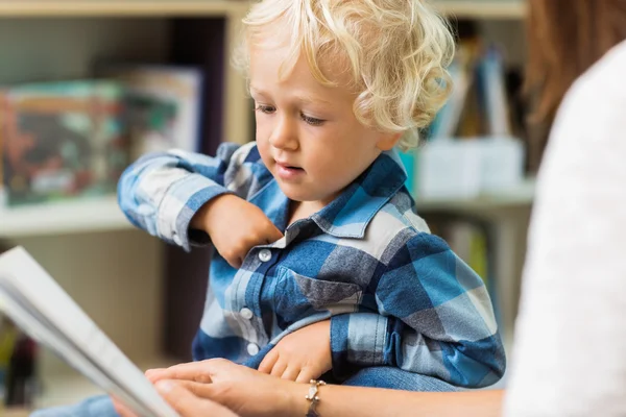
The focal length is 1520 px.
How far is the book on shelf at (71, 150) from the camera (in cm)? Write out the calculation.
Edges: (0, 143), (126, 143)
Actual span ≈ 19.7 cm
Apparent span = 126 - 0 = 126 px
Distance from the camera = focal length × actual span / apparent span = 1520 × 19.7 / 126 = 237.7 cm
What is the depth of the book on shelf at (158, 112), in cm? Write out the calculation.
Edges: (101, 73), (203, 74)
Actual span ≈ 16.9 cm
Apparent span = √((203 - 101)² + (74 - 73)²) = 102 px
Distance from the camera = focal length × actual span / apparent span = 1520 × 16.9 / 102 = 251.8 cm
